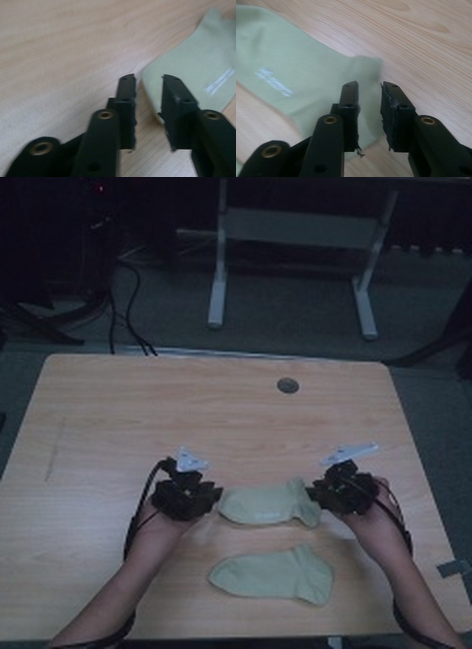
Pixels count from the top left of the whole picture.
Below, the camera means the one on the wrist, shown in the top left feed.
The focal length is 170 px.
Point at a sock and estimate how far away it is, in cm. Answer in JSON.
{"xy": [205, 73], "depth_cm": 18.3}
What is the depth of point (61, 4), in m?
0.19
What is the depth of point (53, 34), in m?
0.17
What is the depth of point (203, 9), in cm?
24.1
